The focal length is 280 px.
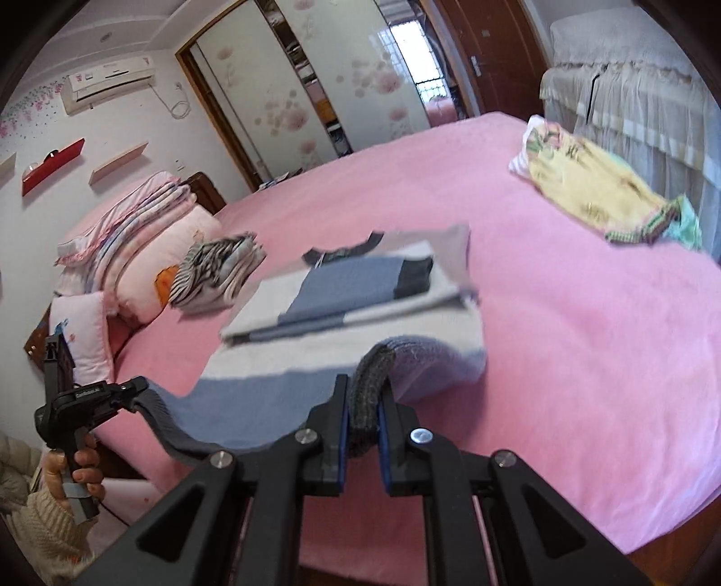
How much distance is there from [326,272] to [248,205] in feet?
4.683

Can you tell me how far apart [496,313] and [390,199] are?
1.537 ft

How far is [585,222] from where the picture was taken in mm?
314

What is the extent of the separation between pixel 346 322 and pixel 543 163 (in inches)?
19.96

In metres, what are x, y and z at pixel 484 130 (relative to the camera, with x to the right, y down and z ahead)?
(0.514, -0.755, 0.895)

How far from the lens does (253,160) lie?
2.211 m

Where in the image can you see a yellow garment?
(599, 189)

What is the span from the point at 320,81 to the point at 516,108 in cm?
191.4

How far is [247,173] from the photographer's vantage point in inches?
90.59

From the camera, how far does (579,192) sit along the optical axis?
35.6 centimetres

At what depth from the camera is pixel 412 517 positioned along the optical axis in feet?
0.583

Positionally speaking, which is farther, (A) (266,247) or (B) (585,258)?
(A) (266,247)

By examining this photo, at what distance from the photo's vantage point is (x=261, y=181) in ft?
7.845

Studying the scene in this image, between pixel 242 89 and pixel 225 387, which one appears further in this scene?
pixel 242 89

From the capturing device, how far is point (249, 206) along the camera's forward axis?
1547 mm

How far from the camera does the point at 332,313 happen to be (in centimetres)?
38.6

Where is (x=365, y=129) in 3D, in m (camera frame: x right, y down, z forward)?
(0.030, -1.480, 1.907)

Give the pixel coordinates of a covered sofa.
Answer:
[639,104]

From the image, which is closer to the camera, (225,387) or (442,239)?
(225,387)

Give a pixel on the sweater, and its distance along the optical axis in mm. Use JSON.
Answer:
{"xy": [360, 310], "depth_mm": 369}
